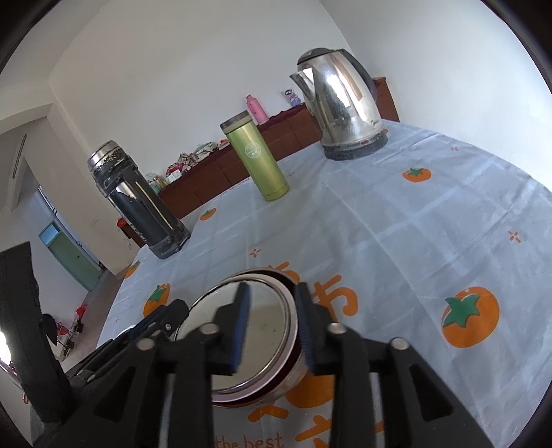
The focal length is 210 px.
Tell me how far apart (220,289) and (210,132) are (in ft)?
7.947

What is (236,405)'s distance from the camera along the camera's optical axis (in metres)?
0.099

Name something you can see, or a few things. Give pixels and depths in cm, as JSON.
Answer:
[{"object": "dark red outer wall", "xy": [297, 357], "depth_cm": 11.7}]

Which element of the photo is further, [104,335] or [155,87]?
[155,87]

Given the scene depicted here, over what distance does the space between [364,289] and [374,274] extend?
1.9cm

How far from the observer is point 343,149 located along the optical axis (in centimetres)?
39.7

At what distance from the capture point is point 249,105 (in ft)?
6.338

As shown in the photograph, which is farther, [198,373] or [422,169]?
[422,169]

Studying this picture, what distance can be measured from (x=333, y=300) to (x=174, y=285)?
0.308 meters

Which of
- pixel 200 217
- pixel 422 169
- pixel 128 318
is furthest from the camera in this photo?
pixel 200 217

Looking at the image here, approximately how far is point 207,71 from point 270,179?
7.479 ft

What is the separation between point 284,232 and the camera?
0.325 metres

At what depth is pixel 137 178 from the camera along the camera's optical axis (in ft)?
1.293

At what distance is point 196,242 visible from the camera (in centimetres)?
47.0

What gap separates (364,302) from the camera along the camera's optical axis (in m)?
0.177

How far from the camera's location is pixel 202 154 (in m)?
2.118

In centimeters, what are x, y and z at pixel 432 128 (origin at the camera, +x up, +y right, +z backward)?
(99.2, 149.6, -132.2)

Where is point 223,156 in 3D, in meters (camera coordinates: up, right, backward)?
(0.800, -0.469, -2.003)
